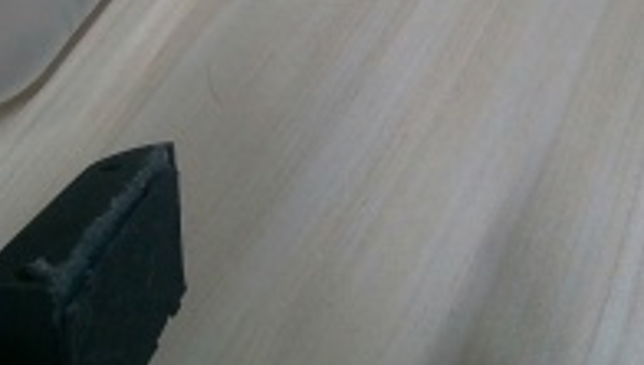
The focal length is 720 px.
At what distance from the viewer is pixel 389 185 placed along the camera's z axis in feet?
0.49

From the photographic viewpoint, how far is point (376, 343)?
0.443ft

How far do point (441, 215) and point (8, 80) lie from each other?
0.302ft

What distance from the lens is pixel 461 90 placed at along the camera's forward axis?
16.0cm

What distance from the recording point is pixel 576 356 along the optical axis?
0.440ft

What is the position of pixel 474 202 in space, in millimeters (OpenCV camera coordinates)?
(32, 4, 148)

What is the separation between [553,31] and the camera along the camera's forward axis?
168mm

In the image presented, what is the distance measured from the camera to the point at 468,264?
14.2 cm

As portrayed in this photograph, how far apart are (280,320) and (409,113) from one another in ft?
0.17

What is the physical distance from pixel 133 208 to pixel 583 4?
5.42 inches

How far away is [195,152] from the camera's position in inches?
5.99

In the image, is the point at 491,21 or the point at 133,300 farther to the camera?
the point at 491,21

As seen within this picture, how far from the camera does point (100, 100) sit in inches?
6.20

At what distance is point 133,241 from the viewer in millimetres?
73

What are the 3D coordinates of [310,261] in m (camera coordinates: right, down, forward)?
(-0.002, 0.015, 0.142)

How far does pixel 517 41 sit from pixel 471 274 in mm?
60

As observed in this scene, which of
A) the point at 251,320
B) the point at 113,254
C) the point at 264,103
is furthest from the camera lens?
the point at 264,103

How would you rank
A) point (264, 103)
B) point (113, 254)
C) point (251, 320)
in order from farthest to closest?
point (264, 103) > point (251, 320) > point (113, 254)

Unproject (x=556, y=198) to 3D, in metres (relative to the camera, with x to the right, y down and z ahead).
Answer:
(0.050, 0.003, 0.148)

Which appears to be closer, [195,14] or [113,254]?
[113,254]

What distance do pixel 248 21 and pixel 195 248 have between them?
57 mm

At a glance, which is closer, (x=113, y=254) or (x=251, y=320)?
(x=113, y=254)

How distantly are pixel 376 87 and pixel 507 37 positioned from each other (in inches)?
1.39
